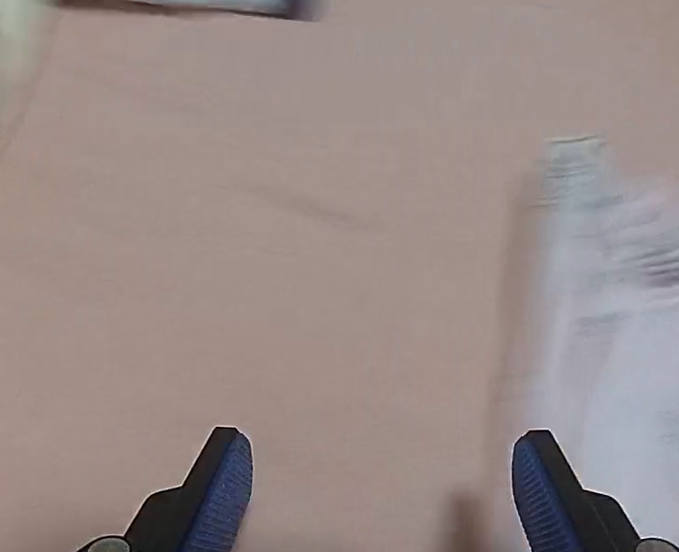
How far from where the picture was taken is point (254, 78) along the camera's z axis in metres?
0.166

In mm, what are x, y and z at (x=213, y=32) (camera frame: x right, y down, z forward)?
(-40, -76, 168)

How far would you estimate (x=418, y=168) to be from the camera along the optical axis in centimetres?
17.1

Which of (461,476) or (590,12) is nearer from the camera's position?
(461,476)

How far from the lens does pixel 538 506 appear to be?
91 millimetres

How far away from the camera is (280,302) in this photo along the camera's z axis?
13.5cm

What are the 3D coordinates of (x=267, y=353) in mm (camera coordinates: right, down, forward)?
(-16, 17, 128)

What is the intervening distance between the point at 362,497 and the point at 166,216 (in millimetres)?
79

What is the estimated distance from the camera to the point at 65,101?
0.140 meters

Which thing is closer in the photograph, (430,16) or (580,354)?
(580,354)

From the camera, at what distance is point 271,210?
0.146 metres

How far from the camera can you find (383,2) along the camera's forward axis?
210 mm

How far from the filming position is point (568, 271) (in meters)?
0.171

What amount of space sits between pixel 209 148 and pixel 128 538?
0.103 m

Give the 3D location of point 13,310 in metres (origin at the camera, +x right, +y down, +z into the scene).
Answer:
(-0.071, 0.007, 0.112)

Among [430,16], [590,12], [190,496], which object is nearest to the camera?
[190,496]

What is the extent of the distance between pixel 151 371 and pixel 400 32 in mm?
154

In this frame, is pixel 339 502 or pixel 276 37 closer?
pixel 339 502

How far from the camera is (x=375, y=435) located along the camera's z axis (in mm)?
127

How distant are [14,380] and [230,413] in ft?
0.154

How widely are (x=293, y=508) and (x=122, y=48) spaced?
132mm

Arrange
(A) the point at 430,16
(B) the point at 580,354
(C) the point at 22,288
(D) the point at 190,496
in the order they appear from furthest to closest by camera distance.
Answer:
(A) the point at 430,16 > (B) the point at 580,354 > (C) the point at 22,288 > (D) the point at 190,496

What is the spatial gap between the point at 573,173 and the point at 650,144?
73 mm
